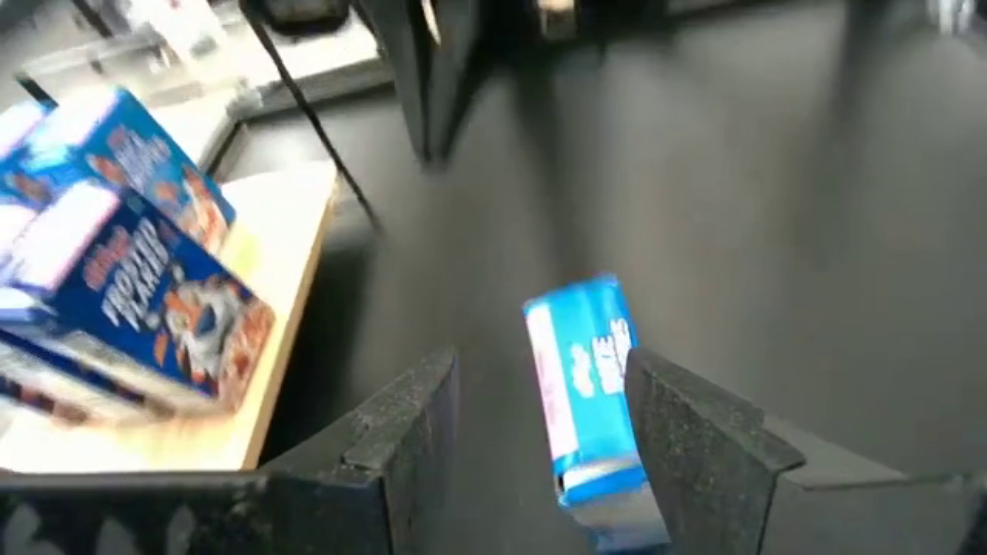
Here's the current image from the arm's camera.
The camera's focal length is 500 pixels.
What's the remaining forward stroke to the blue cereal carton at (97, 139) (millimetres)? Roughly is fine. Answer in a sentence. Along where the gripper points, the separation between its tips and the blue cereal carton at (97, 139) is 221 mm.
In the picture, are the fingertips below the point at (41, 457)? No.
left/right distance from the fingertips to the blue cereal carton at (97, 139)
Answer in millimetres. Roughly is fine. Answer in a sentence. Laterally, the blue cereal carton at (97, 139) lies away from the gripper tips by 259 mm left.
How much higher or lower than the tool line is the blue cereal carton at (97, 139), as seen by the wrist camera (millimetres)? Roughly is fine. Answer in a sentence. In the end effector frame, the vertical misalignment between the approach axis and the blue cereal carton at (97, 139) is 34 mm up.
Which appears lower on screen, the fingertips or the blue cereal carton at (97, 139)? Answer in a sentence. The fingertips are lower in the picture.
